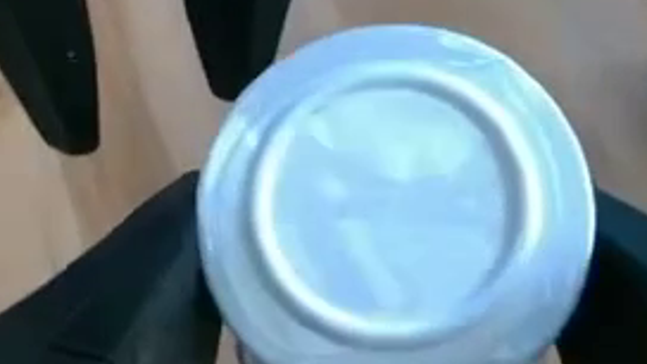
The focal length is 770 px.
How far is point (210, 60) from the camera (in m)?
0.129
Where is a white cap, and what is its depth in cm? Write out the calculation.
Pixel: (398, 208)
Endpoints: (198, 221), (593, 221)
Size in pixels = 593 - 198 = 395 px
True size ≈ 4.3 cm
Distance from the camera = focal length * true size / size in pixels = 770 * 4.3 / 395 = 8.4 cm
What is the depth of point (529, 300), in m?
0.078
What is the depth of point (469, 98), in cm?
8.6
